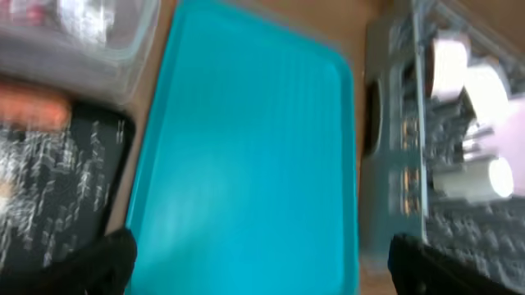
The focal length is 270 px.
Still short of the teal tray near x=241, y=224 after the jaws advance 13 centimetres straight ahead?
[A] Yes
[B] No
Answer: A
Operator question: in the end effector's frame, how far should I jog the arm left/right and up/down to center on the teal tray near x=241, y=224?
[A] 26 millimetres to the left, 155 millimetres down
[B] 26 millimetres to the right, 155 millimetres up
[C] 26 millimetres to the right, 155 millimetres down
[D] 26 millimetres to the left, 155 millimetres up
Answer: A
